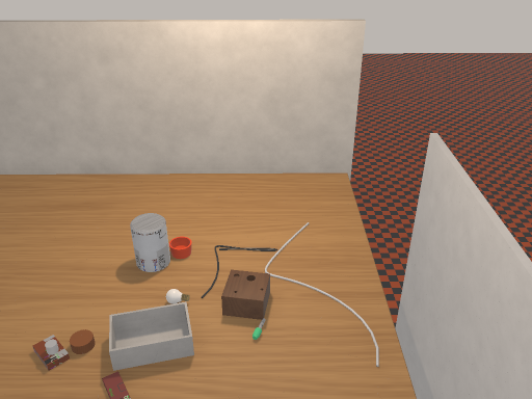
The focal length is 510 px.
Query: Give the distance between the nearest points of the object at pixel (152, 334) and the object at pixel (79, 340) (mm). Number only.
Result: 32
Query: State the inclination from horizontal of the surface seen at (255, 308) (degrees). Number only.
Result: 90
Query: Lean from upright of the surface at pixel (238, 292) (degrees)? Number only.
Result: 89
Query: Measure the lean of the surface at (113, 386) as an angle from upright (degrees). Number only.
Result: 90
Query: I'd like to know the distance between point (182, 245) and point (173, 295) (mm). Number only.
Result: 192
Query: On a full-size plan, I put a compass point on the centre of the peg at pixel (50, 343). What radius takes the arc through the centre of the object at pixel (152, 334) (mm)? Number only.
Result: 171
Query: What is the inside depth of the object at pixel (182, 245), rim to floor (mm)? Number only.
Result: 21
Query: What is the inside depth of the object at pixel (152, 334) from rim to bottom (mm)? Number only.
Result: 43
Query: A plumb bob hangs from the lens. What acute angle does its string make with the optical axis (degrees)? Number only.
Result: 59
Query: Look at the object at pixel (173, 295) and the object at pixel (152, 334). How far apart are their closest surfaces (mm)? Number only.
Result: 40
